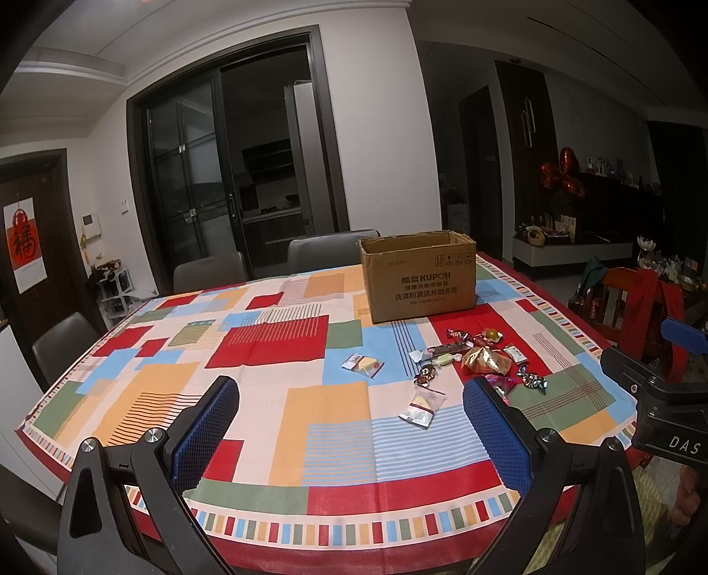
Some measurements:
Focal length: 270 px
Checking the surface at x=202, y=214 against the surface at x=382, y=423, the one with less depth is the surface at x=382, y=423.
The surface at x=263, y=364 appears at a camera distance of 491mm.
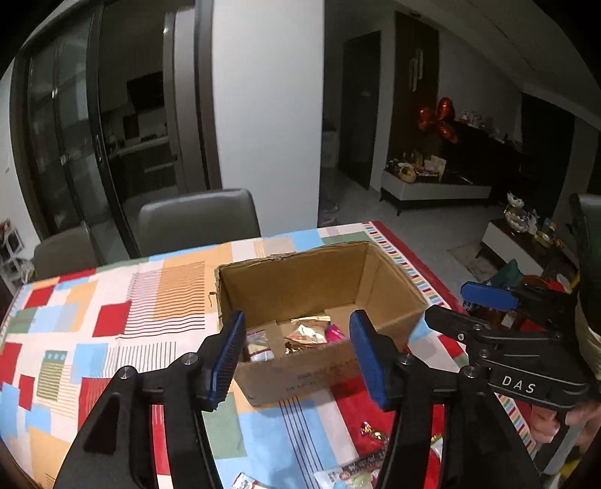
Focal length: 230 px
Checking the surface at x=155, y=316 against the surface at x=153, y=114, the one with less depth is the surface at x=155, y=316.
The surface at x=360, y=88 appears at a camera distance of 2319mm.
